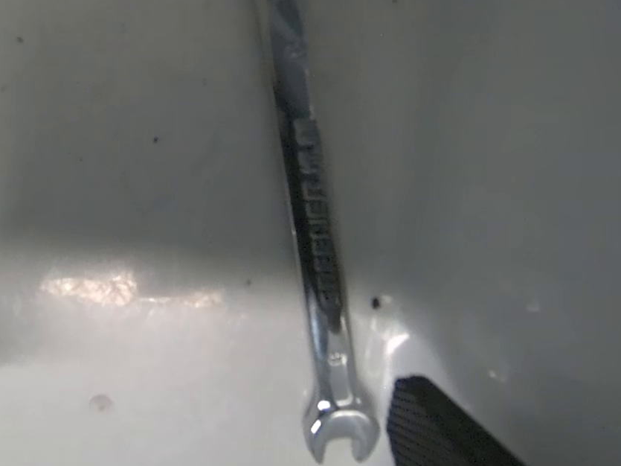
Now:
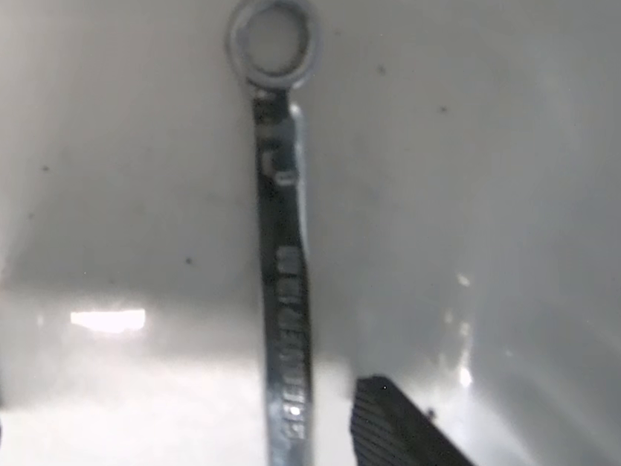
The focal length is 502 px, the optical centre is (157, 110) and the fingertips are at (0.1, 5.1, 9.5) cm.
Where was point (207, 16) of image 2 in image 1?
out of view
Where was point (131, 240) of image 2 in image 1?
[133, 121]
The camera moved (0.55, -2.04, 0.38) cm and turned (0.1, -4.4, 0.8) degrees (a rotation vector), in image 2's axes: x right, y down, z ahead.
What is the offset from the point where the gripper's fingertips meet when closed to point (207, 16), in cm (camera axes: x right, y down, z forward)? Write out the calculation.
In image 1: out of view, so can't triangulate
Depth by eye ~ 8.1 cm
Right of the camera = (x - centre x) * depth / focal length = (207 - 157) * 8.1 / 502 = 0.8 cm
Down from the camera = (y - centre y) * depth / focal length = (16 - 110) * 8.1 / 502 = -1.5 cm
Offset = (right, down, depth) - fingertips = (0.8, -1.5, 8.1) - (0.1, 5.1, 9.5) = (0.7, -6.6, -1.4) cm
Would closing now pinch that exact spot? no
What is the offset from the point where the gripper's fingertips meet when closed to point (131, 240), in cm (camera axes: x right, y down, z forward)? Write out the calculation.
In image 1: (133, 121)
Lens distortion: small
Without the rotation = (133, 121) rotated by (-0.1, 4.4, -0.8) degrees = (172, 122)
Shift in y = 122 - 240 = -118 px
Pixels from centre = 122 - 110 = 12 px
Depth = (focal length * move down - pixels from centre * move ahead) / shift = (502 * (-2.04) - 12 * 0.38) / (-118) = (-1024.08 - 4.56) / (-118) = -1028.64 / (-118) = 8.7 cm
Right of the camera = (x - centre x) * depth / focal length = (131 - 157) * 8.7 / 502 = -0.5 cm
Down from the camera = (y - centre y) * depth / focal length = (240 - 110) * 8.7 / 502 = 2.3 cm
Offset = (right, down, depth) - fingertips = (-0.5, 2.3, 8.7) - (0.1, 5.1, 9.5) = (-0.6, -2.8, -0.8) cm
Would closing now pinch that exact spot? no
